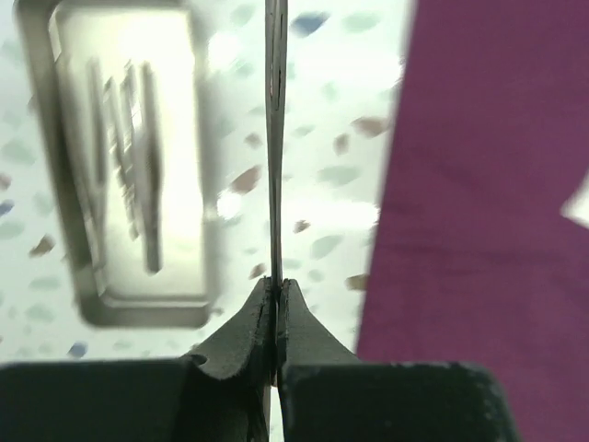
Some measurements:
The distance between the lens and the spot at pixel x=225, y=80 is 0.219 metres.
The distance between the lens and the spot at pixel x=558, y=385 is 0.311 metres.
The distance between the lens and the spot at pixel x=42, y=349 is 0.275 metres.
